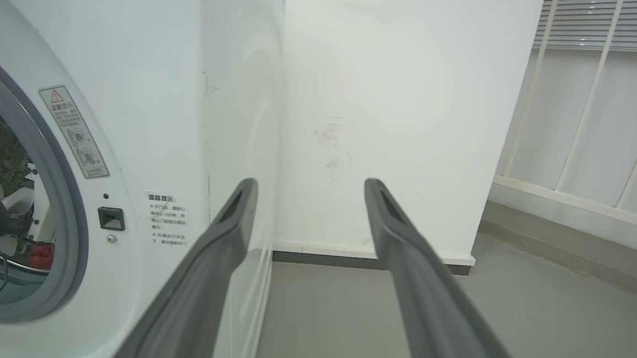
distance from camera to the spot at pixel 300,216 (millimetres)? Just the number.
945
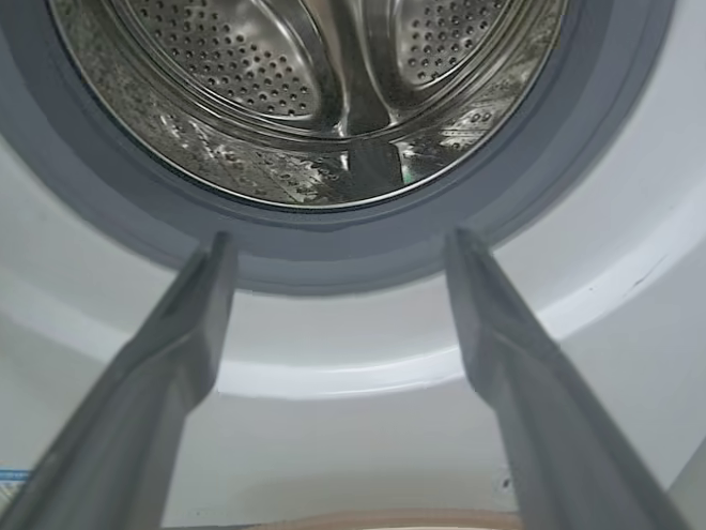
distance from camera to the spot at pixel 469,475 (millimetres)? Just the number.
475
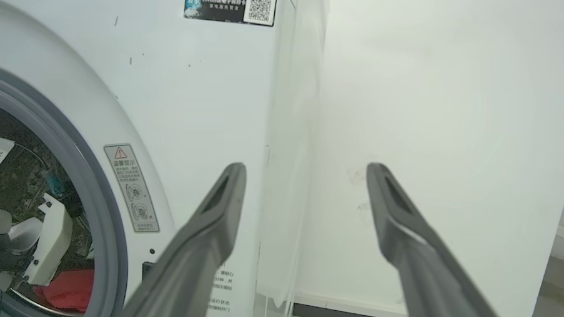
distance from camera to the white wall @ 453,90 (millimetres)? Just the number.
777
